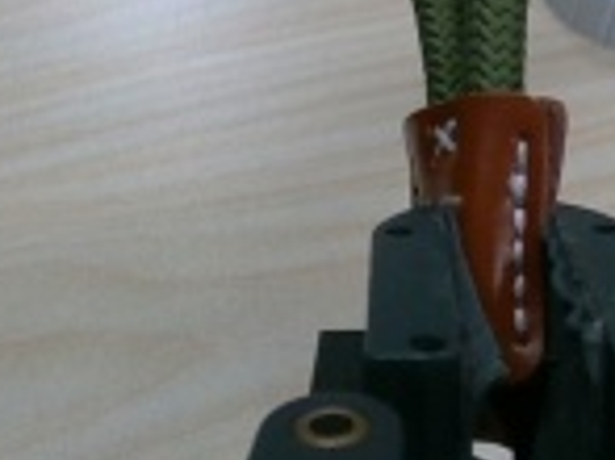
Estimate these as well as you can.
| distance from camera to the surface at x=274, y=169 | 20.6 cm |
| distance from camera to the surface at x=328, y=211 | 19.8 cm |
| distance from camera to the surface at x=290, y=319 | 18.2 cm |
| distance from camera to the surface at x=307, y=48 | 23.0 cm |
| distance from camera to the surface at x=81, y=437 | 16.8 cm |
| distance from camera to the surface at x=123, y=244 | 19.4 cm |
